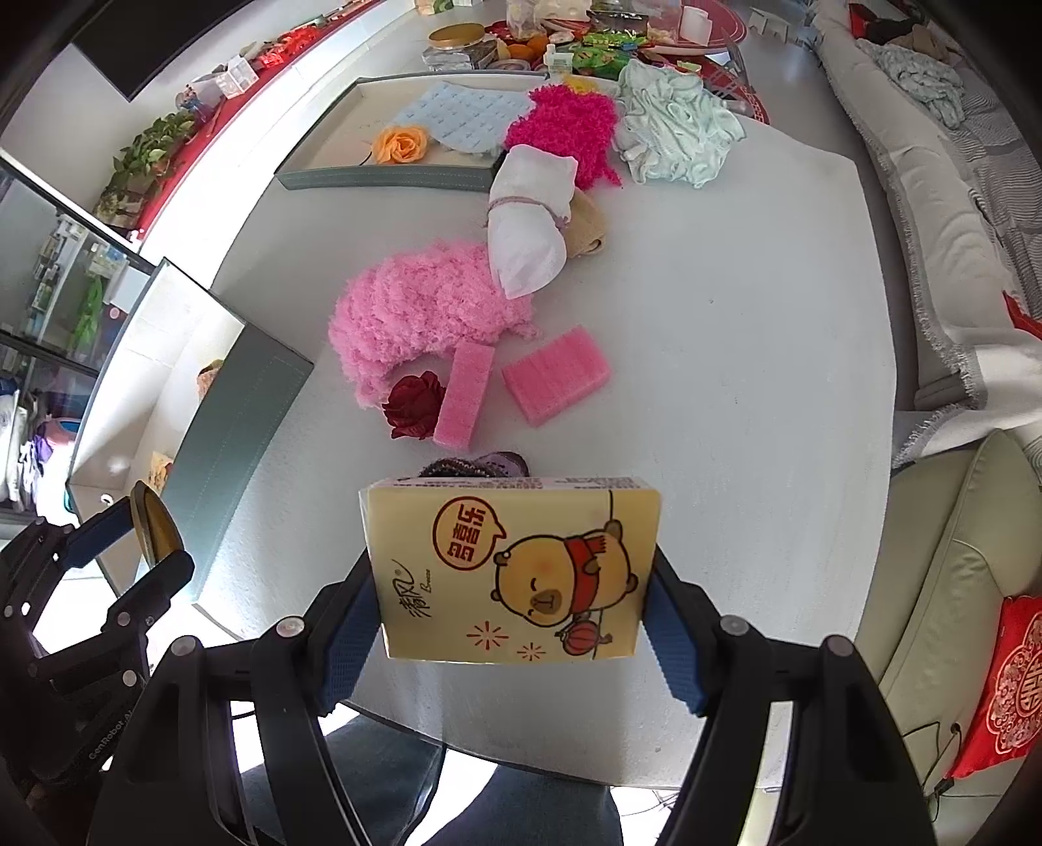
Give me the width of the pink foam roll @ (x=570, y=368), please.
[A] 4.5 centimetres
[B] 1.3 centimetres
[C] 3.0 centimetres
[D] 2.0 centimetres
[A] 4.5 centimetres
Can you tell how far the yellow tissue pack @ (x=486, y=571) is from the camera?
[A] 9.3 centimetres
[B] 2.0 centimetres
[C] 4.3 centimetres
[A] 9.3 centimetres
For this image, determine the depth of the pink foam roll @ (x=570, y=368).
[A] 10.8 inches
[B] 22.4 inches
[A] 10.8 inches
